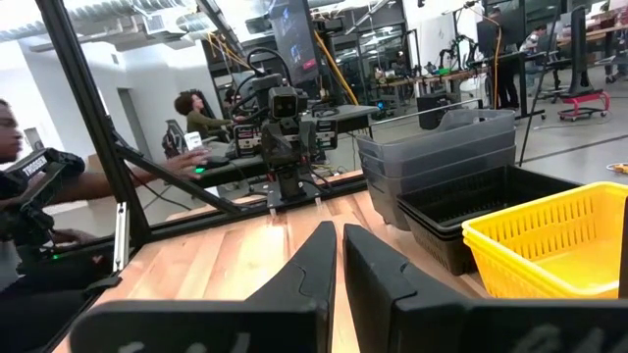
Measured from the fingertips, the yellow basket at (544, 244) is 15.5 in away.
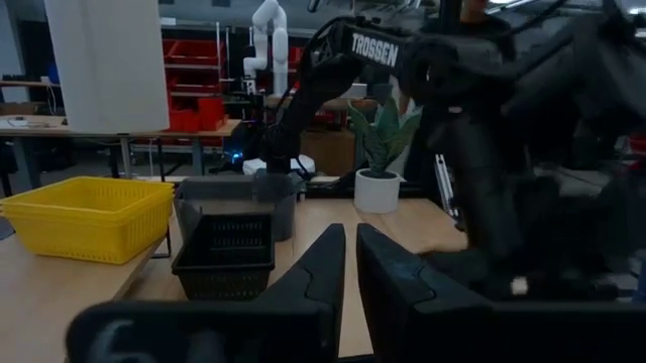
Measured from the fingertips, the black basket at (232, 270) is 11.8 in away.
